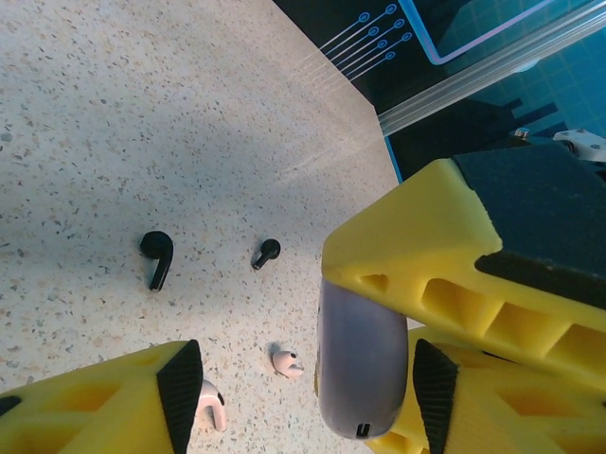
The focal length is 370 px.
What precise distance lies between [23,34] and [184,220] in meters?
0.126

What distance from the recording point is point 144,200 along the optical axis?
0.214 metres

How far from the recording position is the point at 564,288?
59mm

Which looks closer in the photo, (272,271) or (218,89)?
(272,271)

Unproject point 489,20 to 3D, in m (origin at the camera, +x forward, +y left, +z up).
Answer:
(0.634, -0.324, 0.359)

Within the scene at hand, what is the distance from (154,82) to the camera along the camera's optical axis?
256mm

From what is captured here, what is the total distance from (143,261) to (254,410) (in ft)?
0.370

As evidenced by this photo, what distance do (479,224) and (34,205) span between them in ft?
0.592

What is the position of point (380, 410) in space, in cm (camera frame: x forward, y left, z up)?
(8.1, -1.7, -4.0)

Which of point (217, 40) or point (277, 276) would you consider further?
point (217, 40)

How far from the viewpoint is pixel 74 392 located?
6.9 cm

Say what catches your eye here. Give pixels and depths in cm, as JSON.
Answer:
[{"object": "pink earbuds", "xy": [284, 360], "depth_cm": 24.9}, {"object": "black earbuds", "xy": [159, 244], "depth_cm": 19.9}]

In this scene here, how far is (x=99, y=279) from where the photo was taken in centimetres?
17.6

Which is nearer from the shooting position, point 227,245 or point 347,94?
point 227,245

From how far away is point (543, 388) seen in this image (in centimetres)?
7.0

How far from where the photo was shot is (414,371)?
9.4cm

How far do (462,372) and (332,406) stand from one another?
0.029 m

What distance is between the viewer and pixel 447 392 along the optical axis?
74 mm
